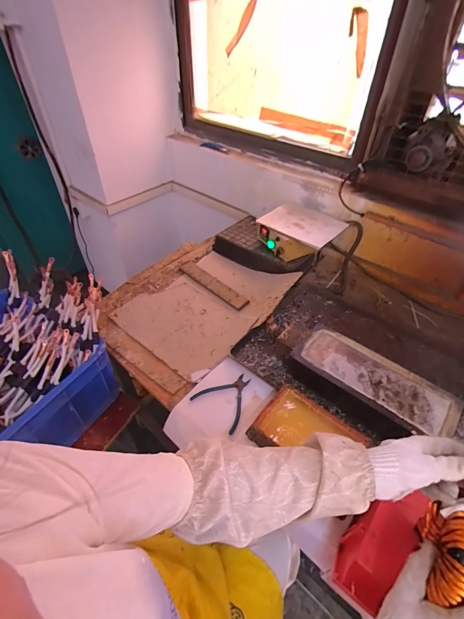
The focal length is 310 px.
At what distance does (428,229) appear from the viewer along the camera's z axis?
91.1 centimetres

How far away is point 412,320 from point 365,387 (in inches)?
15.54

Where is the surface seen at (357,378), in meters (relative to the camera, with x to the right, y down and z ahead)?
(0.275, 0.150, 0.674)

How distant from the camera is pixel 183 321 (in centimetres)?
94.1

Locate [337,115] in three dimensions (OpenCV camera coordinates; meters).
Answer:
(0.367, -0.672, 1.064)

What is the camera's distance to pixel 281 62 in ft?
3.55

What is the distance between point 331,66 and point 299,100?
177 mm

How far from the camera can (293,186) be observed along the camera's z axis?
3.727 ft

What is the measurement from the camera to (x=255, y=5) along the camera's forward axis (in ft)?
3.35

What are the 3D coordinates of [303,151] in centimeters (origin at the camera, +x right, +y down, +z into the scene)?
(26.6, -58.9, 114.5)

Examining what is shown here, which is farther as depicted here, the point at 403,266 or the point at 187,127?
the point at 187,127

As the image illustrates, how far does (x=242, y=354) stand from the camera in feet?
2.65

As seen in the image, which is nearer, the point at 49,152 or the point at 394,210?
the point at 394,210

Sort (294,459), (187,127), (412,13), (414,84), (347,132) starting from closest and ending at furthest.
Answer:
1. (294,459)
2. (412,13)
3. (414,84)
4. (347,132)
5. (187,127)

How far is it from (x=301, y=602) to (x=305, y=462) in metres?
1.05

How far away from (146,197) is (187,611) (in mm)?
1475

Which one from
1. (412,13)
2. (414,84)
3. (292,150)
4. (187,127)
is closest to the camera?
(412,13)

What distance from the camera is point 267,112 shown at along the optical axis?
120.2cm

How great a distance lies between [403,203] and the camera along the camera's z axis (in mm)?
924

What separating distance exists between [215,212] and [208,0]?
752mm

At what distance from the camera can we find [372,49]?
0.88m

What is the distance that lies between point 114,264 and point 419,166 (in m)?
1.49

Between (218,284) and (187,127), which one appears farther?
(187,127)
